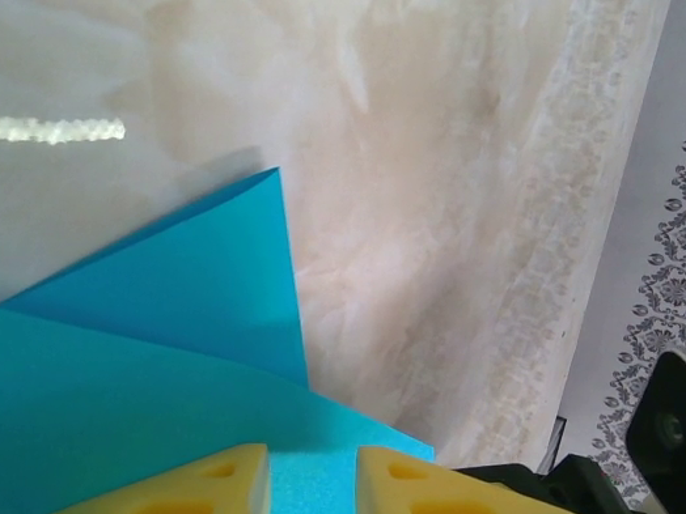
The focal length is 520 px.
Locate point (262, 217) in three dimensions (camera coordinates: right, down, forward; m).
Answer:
(-0.015, -0.007, 0.095)

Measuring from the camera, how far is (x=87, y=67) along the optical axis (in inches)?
2.50

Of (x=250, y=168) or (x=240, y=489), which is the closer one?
(x=240, y=489)

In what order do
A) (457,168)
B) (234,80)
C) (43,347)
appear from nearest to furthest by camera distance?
(43,347), (234,80), (457,168)

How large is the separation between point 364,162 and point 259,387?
59mm

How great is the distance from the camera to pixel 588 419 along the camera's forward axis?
25.48 inches

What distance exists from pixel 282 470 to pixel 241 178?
0.058 meters

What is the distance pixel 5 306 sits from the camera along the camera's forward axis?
0.061 m

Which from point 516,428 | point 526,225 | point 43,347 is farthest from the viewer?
point 516,428

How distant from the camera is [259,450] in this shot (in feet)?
0.279

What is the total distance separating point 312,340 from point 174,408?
4.9 cm

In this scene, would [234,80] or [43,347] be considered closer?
[43,347]

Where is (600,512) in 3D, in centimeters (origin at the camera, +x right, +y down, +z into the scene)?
(7.1, 7.0, 14.2)

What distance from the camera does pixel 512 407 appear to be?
350 mm

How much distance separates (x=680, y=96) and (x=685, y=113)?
0.058ft

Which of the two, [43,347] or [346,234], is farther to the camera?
[346,234]

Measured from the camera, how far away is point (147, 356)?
74 mm

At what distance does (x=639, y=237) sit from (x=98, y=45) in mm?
625

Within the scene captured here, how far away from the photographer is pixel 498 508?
69 millimetres

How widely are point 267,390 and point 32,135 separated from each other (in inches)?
2.23

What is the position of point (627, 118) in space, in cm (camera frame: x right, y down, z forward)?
(23.1, -11.3, 43.7)

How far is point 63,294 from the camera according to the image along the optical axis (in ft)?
0.217

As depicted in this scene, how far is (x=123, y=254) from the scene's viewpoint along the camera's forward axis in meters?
0.073
